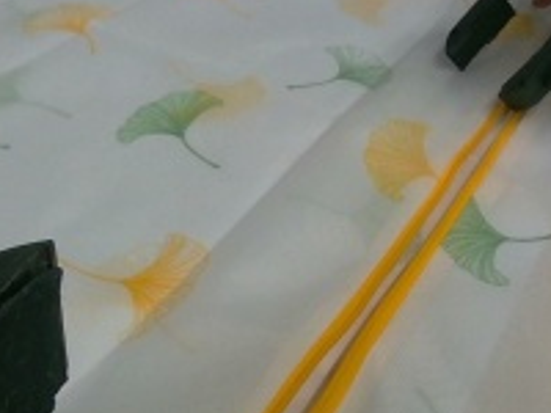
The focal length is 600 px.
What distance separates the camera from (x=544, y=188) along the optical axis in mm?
287

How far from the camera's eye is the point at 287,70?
0.343 m

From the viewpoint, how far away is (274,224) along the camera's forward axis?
259mm

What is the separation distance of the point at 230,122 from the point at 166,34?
0.093 meters

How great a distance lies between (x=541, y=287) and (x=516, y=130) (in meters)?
0.105

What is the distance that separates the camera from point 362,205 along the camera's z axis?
0.271 m

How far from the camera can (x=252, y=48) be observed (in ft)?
1.176

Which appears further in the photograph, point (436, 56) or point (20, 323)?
point (436, 56)

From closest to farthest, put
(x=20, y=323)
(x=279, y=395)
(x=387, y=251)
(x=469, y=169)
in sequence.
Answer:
(x=20, y=323) → (x=279, y=395) → (x=387, y=251) → (x=469, y=169)

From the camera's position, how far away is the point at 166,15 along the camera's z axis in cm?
38.1

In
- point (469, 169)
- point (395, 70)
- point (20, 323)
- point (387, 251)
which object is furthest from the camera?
point (395, 70)

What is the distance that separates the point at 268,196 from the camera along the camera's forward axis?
0.271m

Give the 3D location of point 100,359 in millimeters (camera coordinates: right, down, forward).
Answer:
(-62, 54, 207)

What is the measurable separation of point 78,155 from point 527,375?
215 millimetres

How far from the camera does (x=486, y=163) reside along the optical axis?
0.974ft

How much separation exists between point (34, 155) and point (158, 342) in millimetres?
123

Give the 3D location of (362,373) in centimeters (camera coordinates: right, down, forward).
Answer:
(3.1, 6.0, 21.0)

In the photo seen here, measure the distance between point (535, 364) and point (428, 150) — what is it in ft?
0.401

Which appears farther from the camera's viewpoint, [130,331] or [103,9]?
[103,9]

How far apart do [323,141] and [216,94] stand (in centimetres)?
6.5

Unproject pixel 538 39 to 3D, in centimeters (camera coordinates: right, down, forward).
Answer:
(16.4, -10.3, 38.3)

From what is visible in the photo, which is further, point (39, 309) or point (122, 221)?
point (122, 221)

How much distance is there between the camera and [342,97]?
12.93 inches
